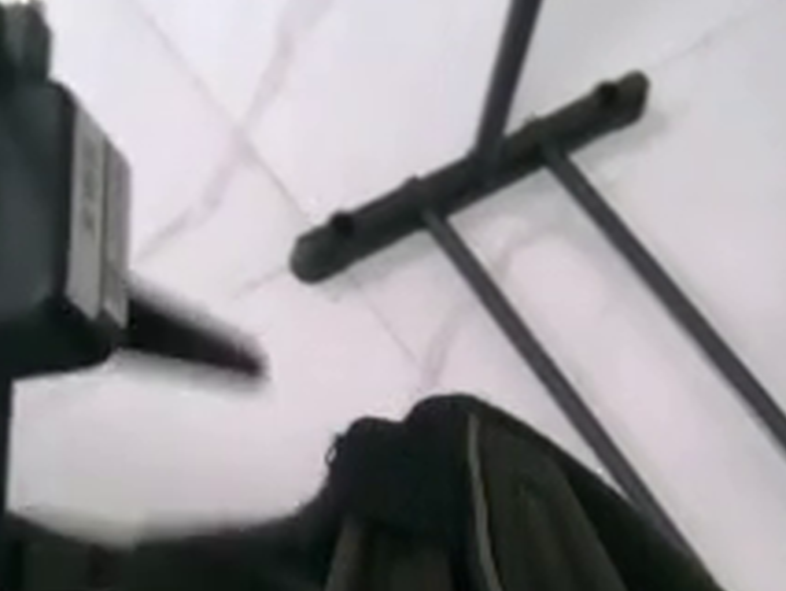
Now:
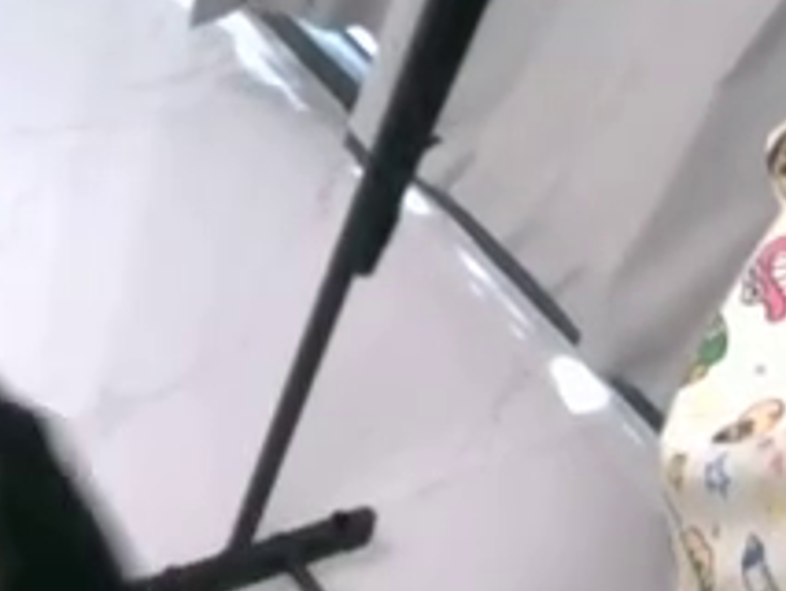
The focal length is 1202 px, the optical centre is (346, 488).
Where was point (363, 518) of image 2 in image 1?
[633, 88]
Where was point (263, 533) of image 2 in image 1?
[516, 122]
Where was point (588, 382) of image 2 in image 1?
out of view
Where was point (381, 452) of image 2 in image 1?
out of view
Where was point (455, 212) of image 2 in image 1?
out of view
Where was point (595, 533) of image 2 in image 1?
out of view
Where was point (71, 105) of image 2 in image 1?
out of view
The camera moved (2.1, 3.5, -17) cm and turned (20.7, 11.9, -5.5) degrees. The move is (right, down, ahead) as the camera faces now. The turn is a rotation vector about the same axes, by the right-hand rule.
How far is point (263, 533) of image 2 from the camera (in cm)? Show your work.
In image 1: (516, 122)
Lens distortion: small
With the camera's turn undone = (516, 122) rotated by (-20.7, -11.9, 5.5) degrees = (273, 574)
Parallax in y = 574 - 533 = 41 px
Pixels from centre = 574 - 488 = 86 px
Depth = (focal length * move down - pixels from centre * move ahead) / parallax = (1202 * 3.5 - 86 * (-17)) / 41 = (4207 - (-1462)) / 41 = 5669 / 41 = 138.3 cm
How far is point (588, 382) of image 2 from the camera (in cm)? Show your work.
In image 1: out of view, so can't triangulate
Estimated depth ~ 178.6 cm
